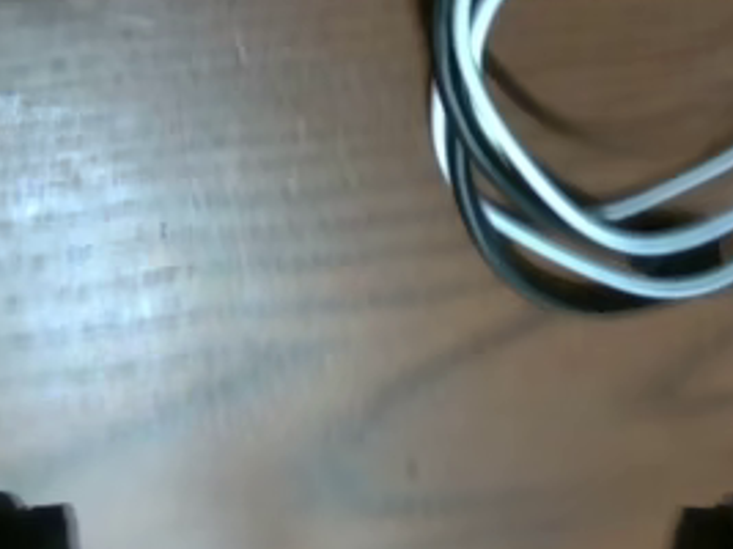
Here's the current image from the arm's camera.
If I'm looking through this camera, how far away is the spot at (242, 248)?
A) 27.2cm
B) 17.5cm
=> B
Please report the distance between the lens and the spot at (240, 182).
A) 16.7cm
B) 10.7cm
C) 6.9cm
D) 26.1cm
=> A
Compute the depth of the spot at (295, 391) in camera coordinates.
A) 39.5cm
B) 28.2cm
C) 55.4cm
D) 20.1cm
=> D
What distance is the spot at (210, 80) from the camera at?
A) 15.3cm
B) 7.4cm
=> A
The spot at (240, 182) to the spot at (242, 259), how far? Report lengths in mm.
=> 17mm
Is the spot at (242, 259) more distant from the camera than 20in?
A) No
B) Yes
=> A
